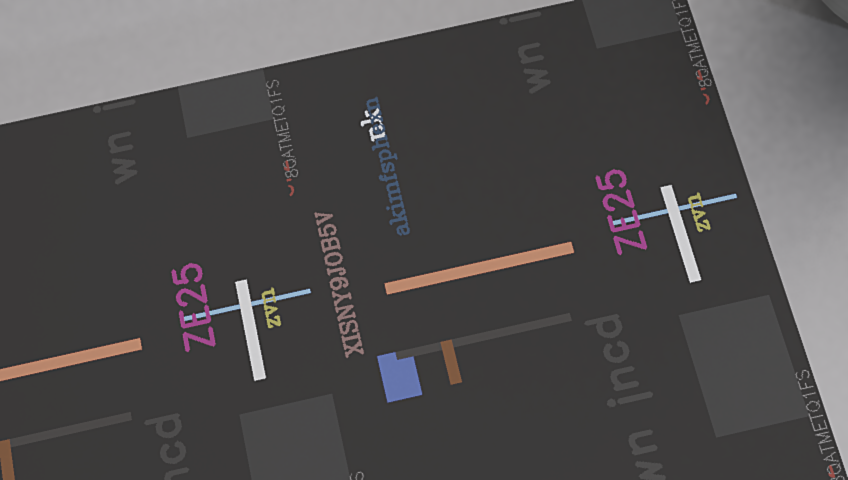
**For this photo, is pixel (264,61) or pixel (349,446) closer to the camera?
A: pixel (349,446) B: pixel (264,61)**
A: pixel (349,446)

**From where this photo was taken, how far away is pixel (378,151)?
A: 24 centimetres B: 38 centimetres**
B: 38 centimetres

**how far between pixel (144,287) and pixel (264,61)
A: 15 centimetres B: 8 centimetres**
B: 8 centimetres

**Depth estimate for pixel (144,287), please.
A: 57 centimetres B: 37 centimetres**
B: 37 centimetres

**Tell me how far into the scene pixel (390,81) sits, measured from the camera.
A: 38 centimetres B: 21 centimetres**
A: 38 centimetres

**More than 80 centimetres between the camera and pixel (613,22)?
A: No B: Yes**
A: No

**In this picture, how far from the camera is pixel (673,470)?
A: 16 centimetres B: 35 centimetres**
B: 35 centimetres

